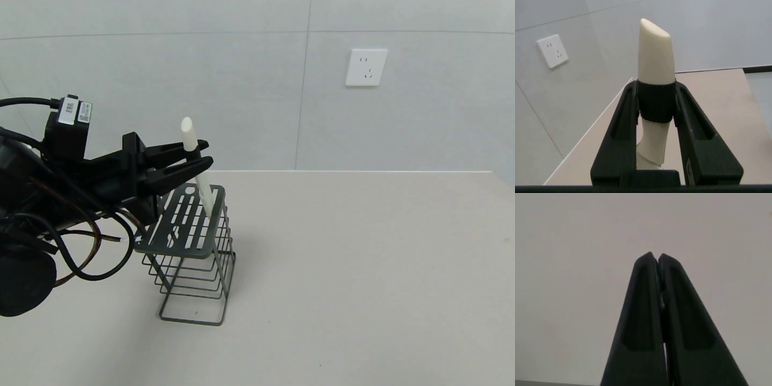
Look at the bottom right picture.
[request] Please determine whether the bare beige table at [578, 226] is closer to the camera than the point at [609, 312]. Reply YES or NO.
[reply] NO
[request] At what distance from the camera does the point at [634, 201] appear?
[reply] Its depth is about 49 cm.
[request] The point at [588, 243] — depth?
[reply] 42 cm from the camera.
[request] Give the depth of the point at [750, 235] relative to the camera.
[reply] I'd say 45 cm.
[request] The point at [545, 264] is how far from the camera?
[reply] Roughly 39 cm from the viewpoint.
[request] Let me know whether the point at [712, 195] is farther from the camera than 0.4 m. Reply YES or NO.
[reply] YES
